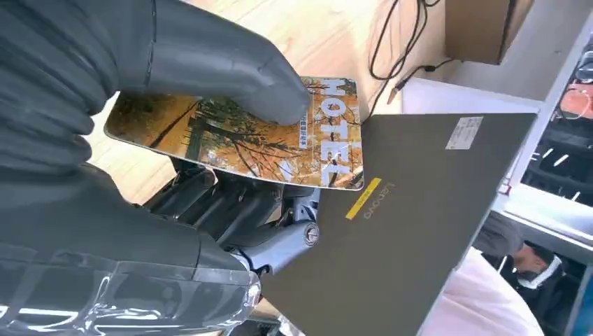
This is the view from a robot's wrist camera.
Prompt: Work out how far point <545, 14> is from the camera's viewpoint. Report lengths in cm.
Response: 78.9

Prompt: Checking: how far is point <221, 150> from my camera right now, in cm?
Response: 11.6

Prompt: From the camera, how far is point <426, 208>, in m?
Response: 0.335

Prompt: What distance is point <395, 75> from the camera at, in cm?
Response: 52.9

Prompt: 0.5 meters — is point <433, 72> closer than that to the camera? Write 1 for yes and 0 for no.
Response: 0

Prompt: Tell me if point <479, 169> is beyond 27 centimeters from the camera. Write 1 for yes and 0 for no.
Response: 1

